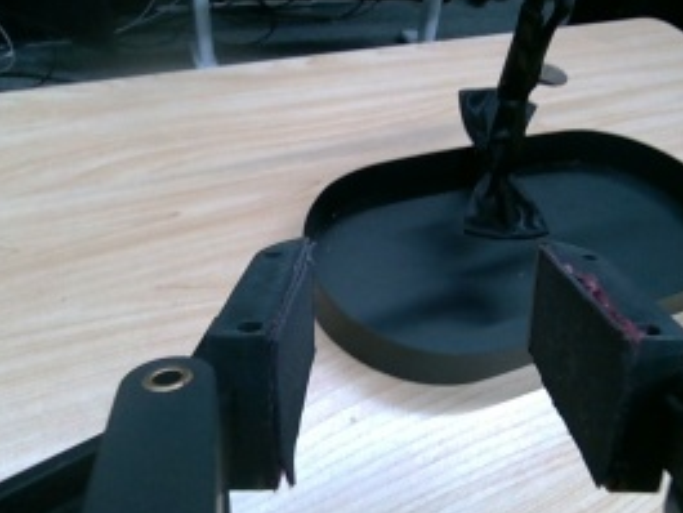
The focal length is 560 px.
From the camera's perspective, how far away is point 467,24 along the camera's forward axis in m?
2.160

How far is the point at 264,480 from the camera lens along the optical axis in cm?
8.0

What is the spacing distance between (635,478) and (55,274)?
0.318 meters

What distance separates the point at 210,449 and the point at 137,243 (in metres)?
0.306

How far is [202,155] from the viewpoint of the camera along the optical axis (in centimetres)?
40.5

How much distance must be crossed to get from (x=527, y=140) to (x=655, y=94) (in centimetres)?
22.7

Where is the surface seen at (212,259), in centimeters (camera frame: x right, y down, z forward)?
(-7.6, 0.1, 33.8)

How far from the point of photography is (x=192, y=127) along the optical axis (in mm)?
429

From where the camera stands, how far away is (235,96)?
46.4 centimetres

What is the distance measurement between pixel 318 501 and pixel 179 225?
0.191 metres

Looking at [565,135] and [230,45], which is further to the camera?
[230,45]

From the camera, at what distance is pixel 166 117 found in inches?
17.11

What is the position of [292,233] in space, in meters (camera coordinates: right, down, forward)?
(-0.031, -0.015, 0.359)

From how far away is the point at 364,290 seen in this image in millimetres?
327

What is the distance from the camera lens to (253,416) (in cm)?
7.7

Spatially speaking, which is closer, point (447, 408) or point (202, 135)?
point (447, 408)

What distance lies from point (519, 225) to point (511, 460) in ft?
0.405

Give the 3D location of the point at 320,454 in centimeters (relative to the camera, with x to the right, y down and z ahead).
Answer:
(-0.9, 9.2, 26.1)

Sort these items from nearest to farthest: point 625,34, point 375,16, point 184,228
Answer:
point 184,228 < point 625,34 < point 375,16

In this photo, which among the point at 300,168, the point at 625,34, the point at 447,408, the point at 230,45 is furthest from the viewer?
the point at 230,45

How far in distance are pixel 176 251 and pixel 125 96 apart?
180 millimetres

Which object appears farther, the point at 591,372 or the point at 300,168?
the point at 300,168

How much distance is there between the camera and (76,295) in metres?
0.312
